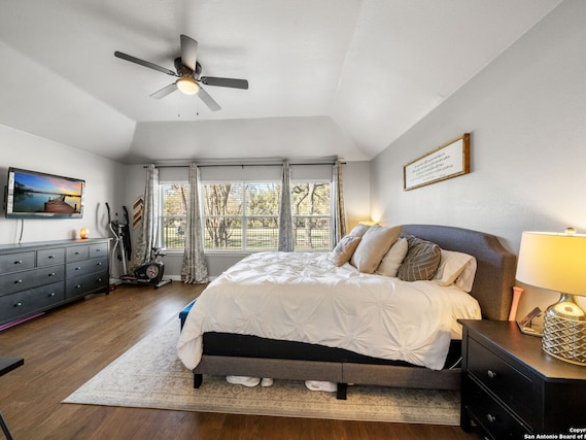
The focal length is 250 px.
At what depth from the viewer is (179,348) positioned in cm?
166

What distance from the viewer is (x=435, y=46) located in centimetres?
196

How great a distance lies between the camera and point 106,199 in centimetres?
453

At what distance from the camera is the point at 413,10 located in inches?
70.2

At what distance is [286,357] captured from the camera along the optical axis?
1.69 m

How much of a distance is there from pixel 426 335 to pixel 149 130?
15.6 ft

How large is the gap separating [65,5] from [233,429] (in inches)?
130

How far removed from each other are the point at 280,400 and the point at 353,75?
10.1 feet

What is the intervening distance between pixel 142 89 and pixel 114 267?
3.46 meters

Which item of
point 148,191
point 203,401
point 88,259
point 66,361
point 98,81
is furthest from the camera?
point 148,191

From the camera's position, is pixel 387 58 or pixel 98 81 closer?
pixel 387 58

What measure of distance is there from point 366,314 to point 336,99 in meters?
2.82

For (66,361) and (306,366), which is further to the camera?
(66,361)

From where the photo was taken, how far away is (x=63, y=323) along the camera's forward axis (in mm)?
2757

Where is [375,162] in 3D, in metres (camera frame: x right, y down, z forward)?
(1.45, -1.03, 4.47)

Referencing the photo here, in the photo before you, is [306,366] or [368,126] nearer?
[306,366]

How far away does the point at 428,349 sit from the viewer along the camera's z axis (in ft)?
5.31

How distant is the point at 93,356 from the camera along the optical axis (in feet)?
6.95

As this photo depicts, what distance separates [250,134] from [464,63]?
3.02 meters

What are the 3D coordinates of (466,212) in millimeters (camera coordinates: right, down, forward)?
(1445, -61, 2142)

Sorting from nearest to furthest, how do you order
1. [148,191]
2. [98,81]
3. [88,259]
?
[98,81] < [88,259] < [148,191]

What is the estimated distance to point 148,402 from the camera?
5.28 feet

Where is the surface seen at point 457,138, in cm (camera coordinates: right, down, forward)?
(141, -70, 220)
